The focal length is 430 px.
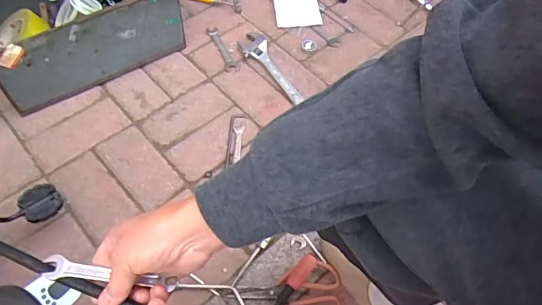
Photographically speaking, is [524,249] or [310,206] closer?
[310,206]

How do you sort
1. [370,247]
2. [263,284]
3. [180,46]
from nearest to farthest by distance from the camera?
1. [370,247]
2. [263,284]
3. [180,46]

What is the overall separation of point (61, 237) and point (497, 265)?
69.2 centimetres

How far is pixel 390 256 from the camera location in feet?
1.41

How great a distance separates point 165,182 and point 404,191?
1.949 feet

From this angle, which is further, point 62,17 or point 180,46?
point 180,46

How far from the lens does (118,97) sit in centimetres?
91.9

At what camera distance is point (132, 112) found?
0.91m

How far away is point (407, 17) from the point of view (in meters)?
1.08

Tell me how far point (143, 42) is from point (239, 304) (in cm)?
58.0

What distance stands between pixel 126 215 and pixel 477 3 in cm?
68.8

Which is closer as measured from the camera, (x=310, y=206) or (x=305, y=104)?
(x=310, y=206)

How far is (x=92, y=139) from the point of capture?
0.86m

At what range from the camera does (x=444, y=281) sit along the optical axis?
1.298ft

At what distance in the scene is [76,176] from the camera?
81.9 cm

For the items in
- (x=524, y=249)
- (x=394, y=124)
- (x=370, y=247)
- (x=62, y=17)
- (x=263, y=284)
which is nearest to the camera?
(x=394, y=124)

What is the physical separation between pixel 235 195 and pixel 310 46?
76.3 centimetres

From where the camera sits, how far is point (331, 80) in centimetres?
99.4

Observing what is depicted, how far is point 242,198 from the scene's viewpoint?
0.33 m

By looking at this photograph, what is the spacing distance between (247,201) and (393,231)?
0.16 m

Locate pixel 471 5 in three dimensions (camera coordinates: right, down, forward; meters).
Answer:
(0.131, -0.096, 0.281)

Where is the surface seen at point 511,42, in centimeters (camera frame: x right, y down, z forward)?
(13.7, -6.3, 24.5)

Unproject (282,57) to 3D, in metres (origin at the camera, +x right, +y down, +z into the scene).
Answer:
(0.027, -0.224, 1.016)
